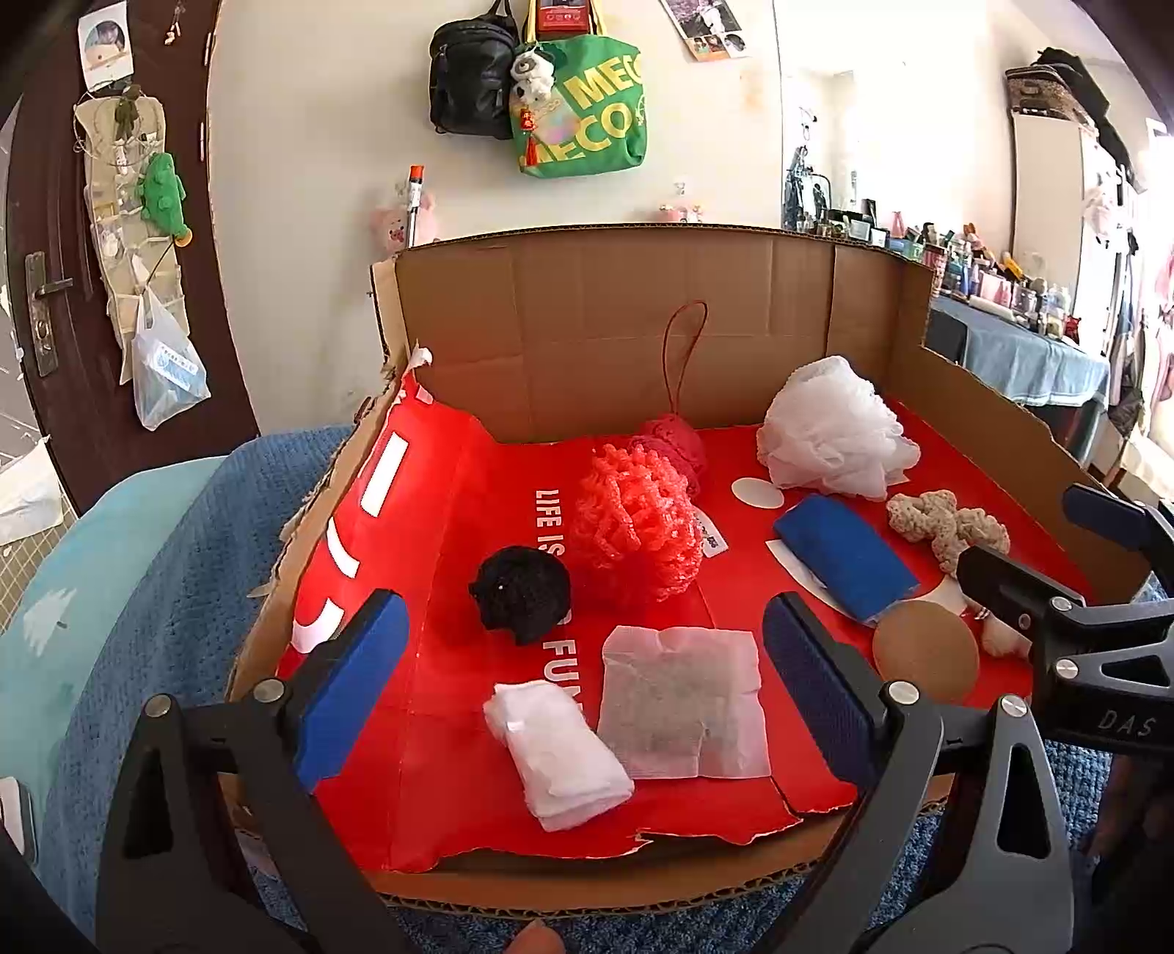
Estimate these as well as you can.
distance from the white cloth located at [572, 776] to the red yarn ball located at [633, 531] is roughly 0.079 meters
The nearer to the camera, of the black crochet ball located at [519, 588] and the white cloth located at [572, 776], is the white cloth.
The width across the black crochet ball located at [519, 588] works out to 0.036 meters.
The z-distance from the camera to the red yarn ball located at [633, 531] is 0.146 meters.
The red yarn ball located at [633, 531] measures 0.045 meters across.
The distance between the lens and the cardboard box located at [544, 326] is 0.261 meters.
